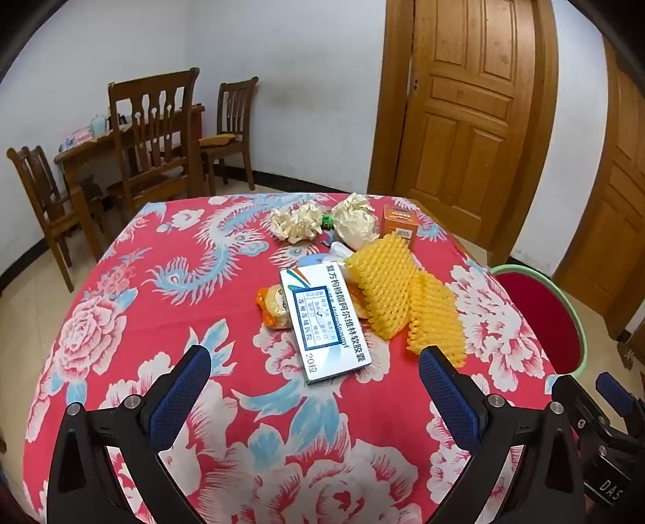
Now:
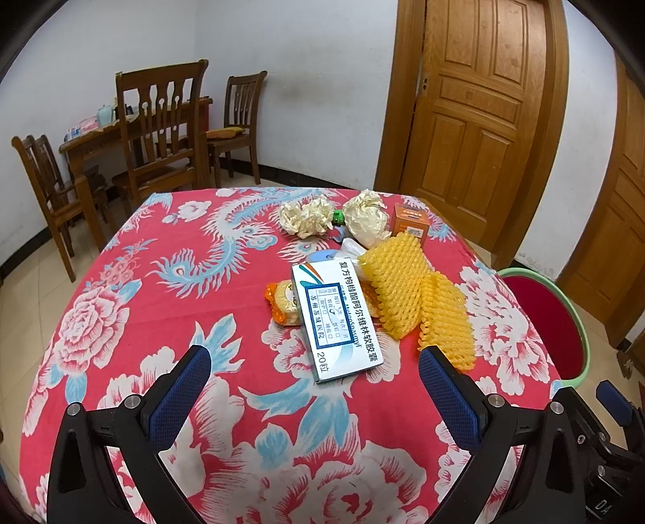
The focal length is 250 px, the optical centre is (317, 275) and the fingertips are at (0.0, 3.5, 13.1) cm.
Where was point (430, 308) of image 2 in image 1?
[419, 307]
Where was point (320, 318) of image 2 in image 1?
[308, 321]
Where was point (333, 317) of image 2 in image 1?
[320, 319]
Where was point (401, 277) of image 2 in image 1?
[388, 278]
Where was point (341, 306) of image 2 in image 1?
[328, 308]
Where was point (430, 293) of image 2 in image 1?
[419, 293]
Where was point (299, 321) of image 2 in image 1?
[289, 324]
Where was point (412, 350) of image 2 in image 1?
[401, 349]
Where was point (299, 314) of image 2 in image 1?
[288, 317]
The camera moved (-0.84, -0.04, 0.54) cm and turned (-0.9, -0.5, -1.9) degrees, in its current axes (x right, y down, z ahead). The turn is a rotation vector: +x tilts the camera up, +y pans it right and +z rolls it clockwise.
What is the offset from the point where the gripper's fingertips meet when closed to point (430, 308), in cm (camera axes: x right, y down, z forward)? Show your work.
Same point in image 1: (419, 307)
Lens distortion: too large to triangulate
Depth ≈ 19.6 cm
Right of the camera ≈ 9.7 cm
Down from the camera ≈ 2.7 cm
Offset = (right, down, depth) − fingertips = (9.7, 2.7, 19.6) − (0.0, 3.5, 13.1) = (9.7, -0.8, 6.5) cm
Between the fingers? no
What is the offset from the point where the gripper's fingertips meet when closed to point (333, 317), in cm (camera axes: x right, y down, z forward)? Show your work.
Same point in image 1: (320, 319)
Lens distortion: small
With the camera's turn undone = (320, 319) rotated by (0.9, 0.5, 1.9) degrees = (321, 315)
Disparity in x = 321 − 333 = -12 px
Pixels from centre = 321 − 317 = 4 px
Depth = (focal length × move right − pixels from centre × move ahead) ÷ disparity = (250 × (-0.84) − 4 × 0.54) ÷ (-12) = (-210 − 2.16) ÷ (-12) = -212.16 ÷ (-12) = 17.7 cm
Right of the camera = (x − centre x) × depth ÷ focal length = (333 − 317) × 17.7 ÷ 250 = 1.1 cm
Down from the camera = (y − centre y) × depth ÷ focal length = (317 − 275) × 17.7 ÷ 250 = 3.0 cm
Offset = (right, down, depth) − fingertips = (1.1, 3.0, 17.7) − (0.0, 3.5, 13.1) = (1.1, -0.5, 4.6) cm
Between the fingers? no
